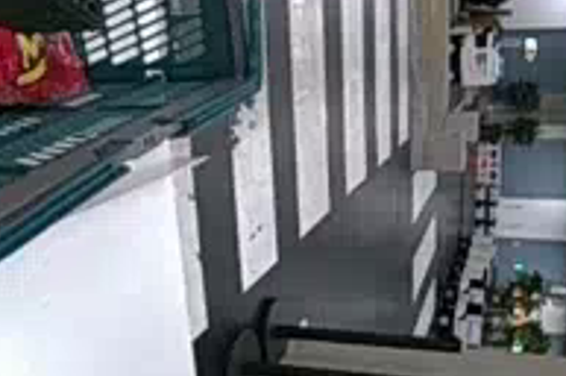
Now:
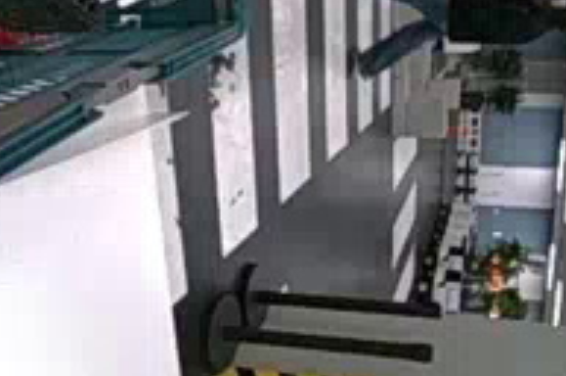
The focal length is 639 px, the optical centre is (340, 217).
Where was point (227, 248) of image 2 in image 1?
[246, 282]
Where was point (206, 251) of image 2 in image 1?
[226, 286]
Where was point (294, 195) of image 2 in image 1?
[313, 230]
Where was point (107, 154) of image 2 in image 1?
[132, 197]
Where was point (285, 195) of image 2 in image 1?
[305, 230]
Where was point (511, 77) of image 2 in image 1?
[529, 110]
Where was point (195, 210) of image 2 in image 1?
[215, 245]
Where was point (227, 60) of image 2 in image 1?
[247, 98]
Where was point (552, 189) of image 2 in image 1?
out of view
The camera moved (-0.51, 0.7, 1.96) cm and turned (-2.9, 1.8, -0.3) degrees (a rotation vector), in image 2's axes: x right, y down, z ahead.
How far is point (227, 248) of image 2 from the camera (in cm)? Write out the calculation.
In image 1: (246, 282)
Lens distortion: small
With the camera's turn undone = (246, 282) rotated by (2.9, -1.8, 0.3) degrees = (226, 249)
Shift in x = 226 - 227 = -1 px, too small to triangulate
Estimated depth ≈ 271.0 cm
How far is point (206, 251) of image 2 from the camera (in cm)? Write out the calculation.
In image 1: (226, 286)
Lens distortion: small
With the camera's turn undone = (226, 286) rotated by (2.9, -1.8, 0.3) degrees = (205, 253)
Shift in y = 253 - 251 = 2 px, too small to triangulate
Estimated depth ≈ 251.9 cm
